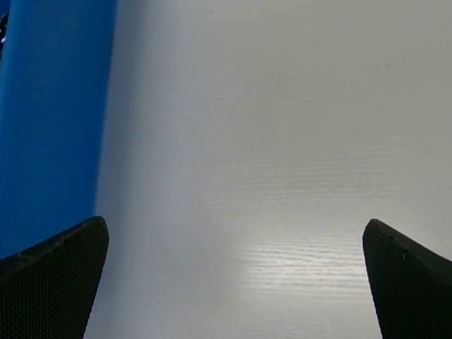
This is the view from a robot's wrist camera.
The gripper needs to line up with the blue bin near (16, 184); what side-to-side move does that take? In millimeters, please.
Just about 211 mm to the left.

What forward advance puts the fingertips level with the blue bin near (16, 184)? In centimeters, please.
16.6 cm forward.

